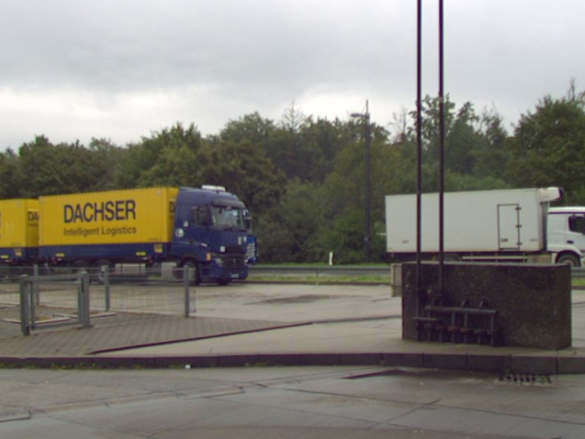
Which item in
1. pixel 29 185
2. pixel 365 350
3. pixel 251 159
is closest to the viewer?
pixel 365 350

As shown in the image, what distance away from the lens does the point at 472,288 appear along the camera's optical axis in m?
10.3

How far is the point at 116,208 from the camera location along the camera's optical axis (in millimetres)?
32810

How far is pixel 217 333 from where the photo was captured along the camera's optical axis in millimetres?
12148

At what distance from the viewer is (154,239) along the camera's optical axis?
104ft

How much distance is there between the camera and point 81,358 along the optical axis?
31.3 ft

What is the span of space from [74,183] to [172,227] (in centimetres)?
3223

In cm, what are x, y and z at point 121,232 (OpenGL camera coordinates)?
(-731, -53, -3262)

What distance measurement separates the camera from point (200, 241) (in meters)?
30.6

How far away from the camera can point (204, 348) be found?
10266mm

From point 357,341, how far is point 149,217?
2187cm

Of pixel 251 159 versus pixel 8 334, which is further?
pixel 251 159

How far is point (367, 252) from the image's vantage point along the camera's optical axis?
44809 millimetres

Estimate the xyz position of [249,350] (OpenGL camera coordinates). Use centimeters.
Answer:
(-57, -165, -999)

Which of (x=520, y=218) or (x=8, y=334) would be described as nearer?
(x=8, y=334)

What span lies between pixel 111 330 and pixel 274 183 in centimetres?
4328

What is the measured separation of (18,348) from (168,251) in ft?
68.7

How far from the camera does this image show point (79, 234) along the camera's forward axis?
1334 inches

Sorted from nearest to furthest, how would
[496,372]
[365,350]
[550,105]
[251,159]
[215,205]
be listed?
[496,372], [365,350], [215,205], [550,105], [251,159]

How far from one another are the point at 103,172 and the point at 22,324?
4847 cm

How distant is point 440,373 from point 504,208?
28.6m

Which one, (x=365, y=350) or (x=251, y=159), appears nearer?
(x=365, y=350)

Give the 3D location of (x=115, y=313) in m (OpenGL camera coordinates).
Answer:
(-3.64, -1.88, -15.64)
